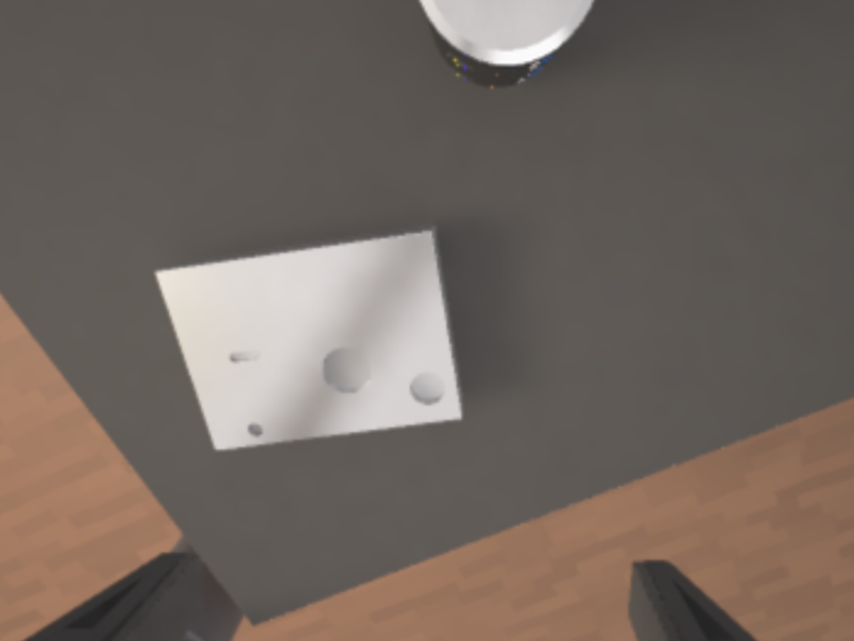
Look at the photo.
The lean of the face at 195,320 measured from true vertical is 90°.
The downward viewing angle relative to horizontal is 74°.
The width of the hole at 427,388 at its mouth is 0.02 metres.
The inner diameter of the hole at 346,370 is 0.03 metres.
